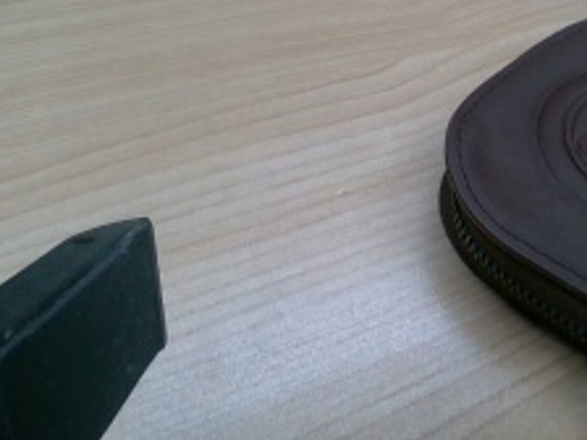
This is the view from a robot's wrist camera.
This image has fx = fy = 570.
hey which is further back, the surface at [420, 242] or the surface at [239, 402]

the surface at [420, 242]

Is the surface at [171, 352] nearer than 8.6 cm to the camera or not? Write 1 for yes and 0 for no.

0

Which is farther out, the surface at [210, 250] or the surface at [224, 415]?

the surface at [210, 250]

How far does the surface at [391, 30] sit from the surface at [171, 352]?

around 14 cm

